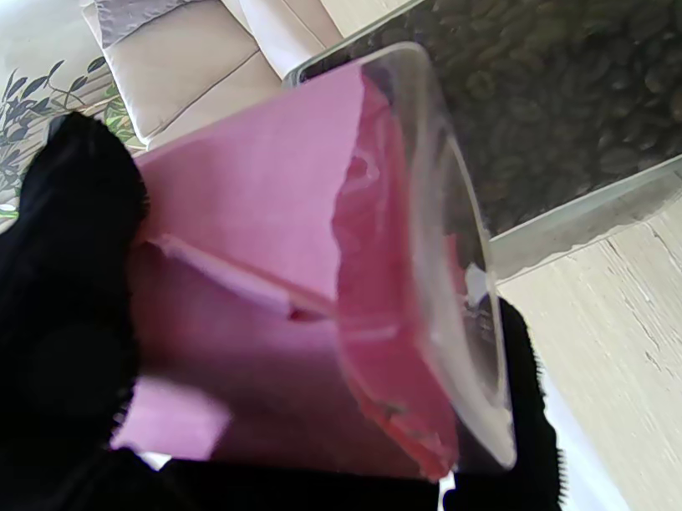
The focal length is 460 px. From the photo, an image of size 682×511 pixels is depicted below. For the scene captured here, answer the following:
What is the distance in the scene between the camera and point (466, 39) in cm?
15.5

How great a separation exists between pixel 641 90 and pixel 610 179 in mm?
27

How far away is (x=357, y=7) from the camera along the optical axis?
50.8cm

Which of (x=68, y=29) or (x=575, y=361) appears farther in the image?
(x=68, y=29)

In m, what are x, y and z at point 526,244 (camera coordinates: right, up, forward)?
(0.063, 0.004, 0.171)

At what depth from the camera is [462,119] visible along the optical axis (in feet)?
0.49

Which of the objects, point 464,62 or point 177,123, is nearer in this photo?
point 464,62

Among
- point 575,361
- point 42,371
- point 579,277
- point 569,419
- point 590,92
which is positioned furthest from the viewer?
point 569,419

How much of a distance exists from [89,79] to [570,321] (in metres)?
0.69

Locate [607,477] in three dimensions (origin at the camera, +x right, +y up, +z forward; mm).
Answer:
(242, -205, 460)

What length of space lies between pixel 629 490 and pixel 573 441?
5.5cm

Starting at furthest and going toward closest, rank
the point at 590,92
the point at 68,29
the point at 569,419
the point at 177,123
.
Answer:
the point at 68,29, the point at 177,123, the point at 569,419, the point at 590,92

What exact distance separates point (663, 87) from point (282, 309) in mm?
145

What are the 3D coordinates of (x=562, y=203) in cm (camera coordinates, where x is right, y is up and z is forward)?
(6.9, 1.6, 15.9)

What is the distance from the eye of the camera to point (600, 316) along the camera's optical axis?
1.079ft

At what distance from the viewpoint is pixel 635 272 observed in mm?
265

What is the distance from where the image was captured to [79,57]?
672mm

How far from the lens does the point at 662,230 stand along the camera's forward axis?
22.9 cm

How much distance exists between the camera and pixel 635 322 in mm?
290

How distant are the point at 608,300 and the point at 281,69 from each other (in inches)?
19.04

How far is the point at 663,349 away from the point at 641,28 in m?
0.19

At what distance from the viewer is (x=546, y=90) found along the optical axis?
15.0 cm

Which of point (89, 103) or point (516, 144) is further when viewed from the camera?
point (89, 103)
